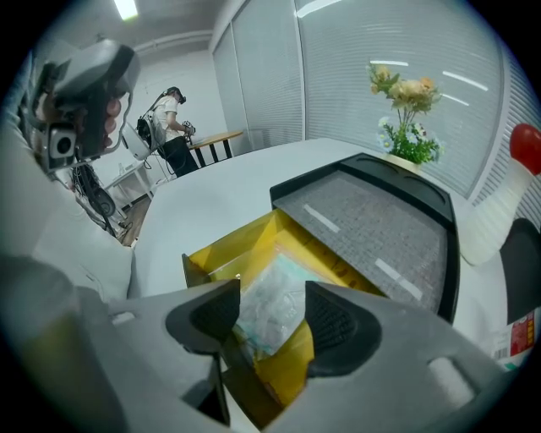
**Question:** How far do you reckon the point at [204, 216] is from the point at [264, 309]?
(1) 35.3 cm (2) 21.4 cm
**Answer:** 2

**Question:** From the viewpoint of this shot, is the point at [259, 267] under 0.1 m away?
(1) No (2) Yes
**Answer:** 1

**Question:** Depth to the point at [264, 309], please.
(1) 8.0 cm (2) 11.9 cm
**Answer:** 2

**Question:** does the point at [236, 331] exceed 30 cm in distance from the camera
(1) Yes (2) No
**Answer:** 2

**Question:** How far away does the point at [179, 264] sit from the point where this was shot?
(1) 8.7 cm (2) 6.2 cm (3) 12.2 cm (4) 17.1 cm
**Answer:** 4

